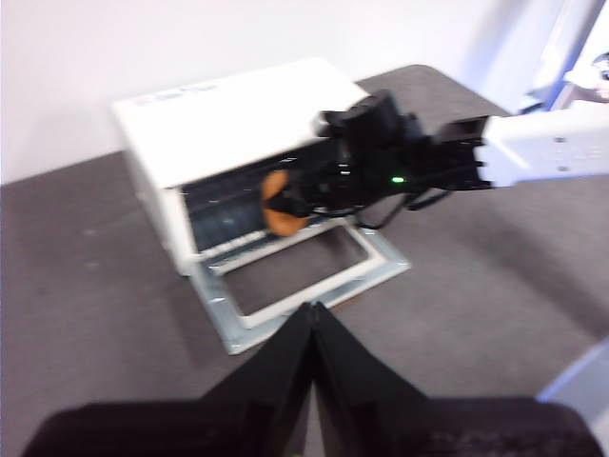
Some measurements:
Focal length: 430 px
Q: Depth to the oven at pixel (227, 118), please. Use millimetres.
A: Somewhere near 605 millimetres.
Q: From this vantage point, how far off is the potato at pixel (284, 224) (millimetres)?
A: Close to 620 millimetres.
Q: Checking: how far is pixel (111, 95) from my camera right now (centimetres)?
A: Depth: 77.9 centimetres.
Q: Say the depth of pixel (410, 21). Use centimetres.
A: Pixel (410, 21) sits about 109.1 centimetres away.
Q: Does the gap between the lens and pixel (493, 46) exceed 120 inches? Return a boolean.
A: False
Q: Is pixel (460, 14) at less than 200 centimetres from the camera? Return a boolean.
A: True
